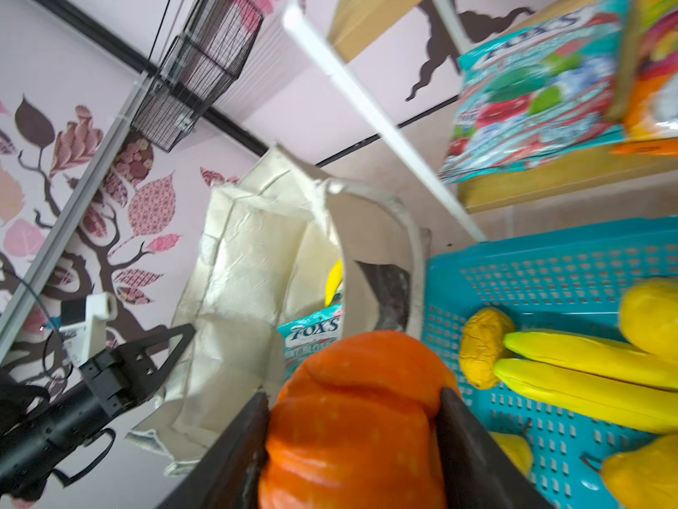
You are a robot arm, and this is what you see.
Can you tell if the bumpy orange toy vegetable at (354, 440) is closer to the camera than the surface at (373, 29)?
yep

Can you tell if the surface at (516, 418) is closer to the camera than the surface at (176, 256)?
yep

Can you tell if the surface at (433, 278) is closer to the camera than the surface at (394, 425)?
nope

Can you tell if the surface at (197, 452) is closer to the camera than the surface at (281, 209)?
yep

